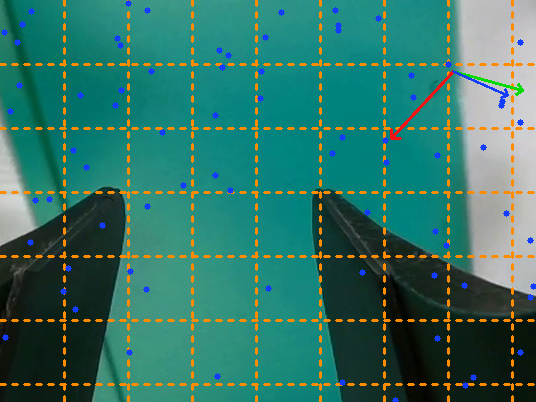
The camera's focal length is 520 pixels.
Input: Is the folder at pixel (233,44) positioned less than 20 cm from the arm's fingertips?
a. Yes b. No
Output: a.
